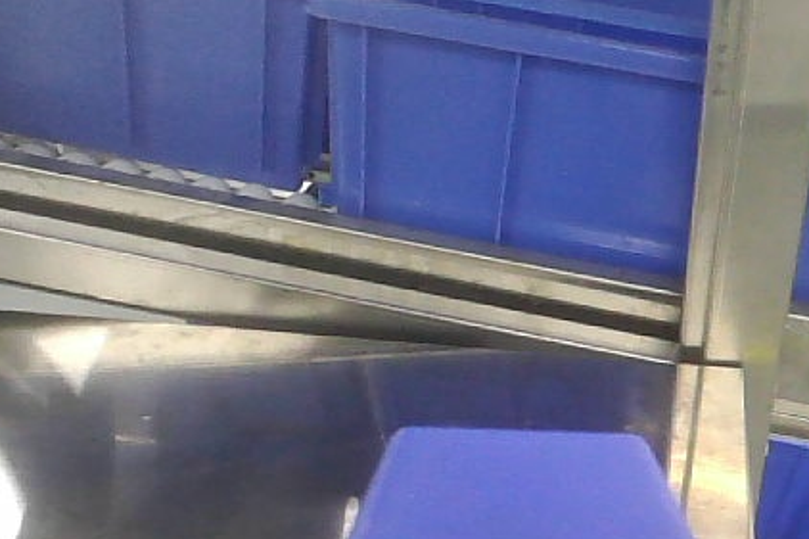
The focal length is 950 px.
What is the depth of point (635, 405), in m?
0.576
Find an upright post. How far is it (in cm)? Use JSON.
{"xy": [752, 198], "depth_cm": 57.2}
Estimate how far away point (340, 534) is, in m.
0.474
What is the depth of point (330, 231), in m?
0.656
